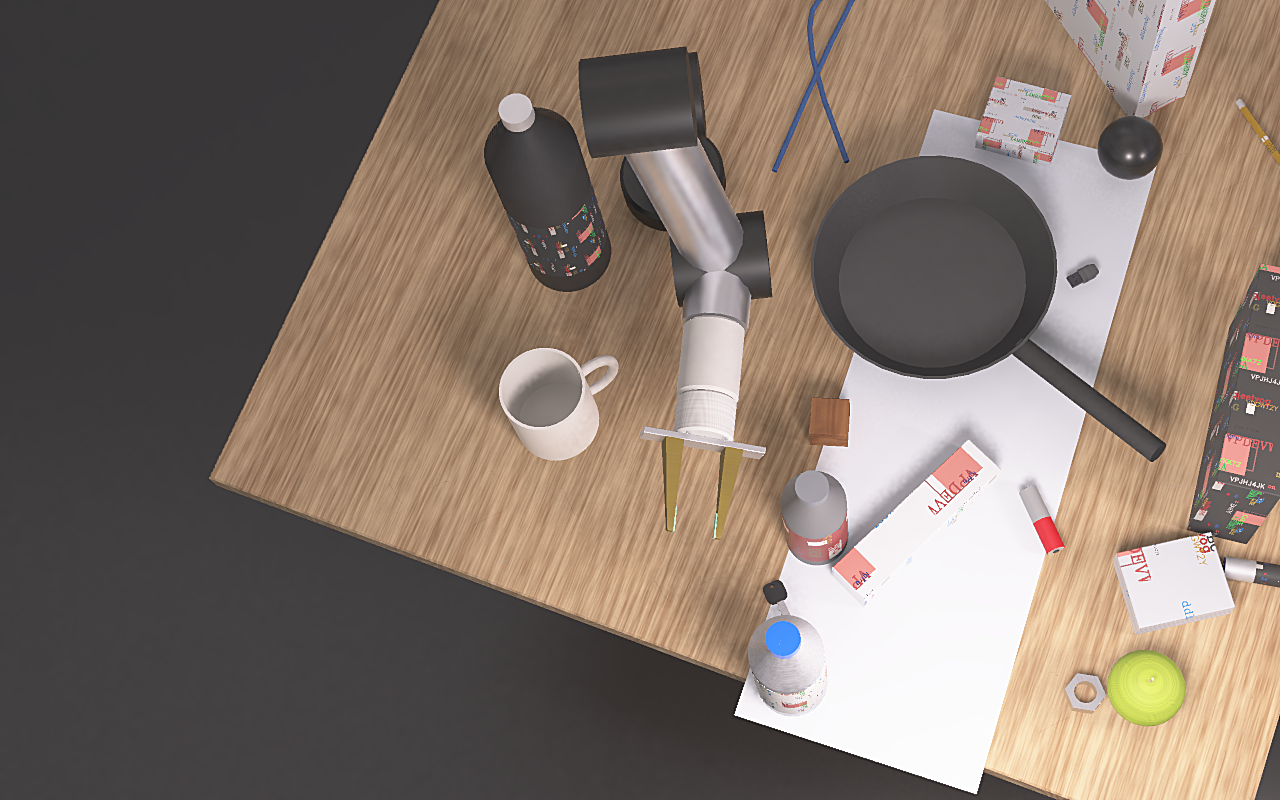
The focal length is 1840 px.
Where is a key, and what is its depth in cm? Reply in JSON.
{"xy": [776, 595], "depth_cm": 175.9}
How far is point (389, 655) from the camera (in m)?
2.706
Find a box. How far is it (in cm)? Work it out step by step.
Location: (916, 523)
Edge pixels: (846, 589), (986, 456)
Span in the image = sqrt((986 - 846)^2 + (589 - 456)^2) = 193 px
True span: about 18.6 cm
Depth = focal length * true span / span in the image = 1840 * 18.6 / 193 = 177.3 cm
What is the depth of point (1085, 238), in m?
1.848
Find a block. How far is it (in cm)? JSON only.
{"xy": [829, 422], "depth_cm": 177.6}
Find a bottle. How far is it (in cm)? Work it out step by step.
Location: (788, 665)
Edge pixels: (752, 673), (824, 658)
Span in the image = sqrt((824 - 752)^2 + (673 - 658)^2) = 74 px
True span: about 6.3 cm
Depth = focal length * true span / span in the image = 1840 * 6.3 / 74 = 156.6 cm
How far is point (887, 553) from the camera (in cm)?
172.7
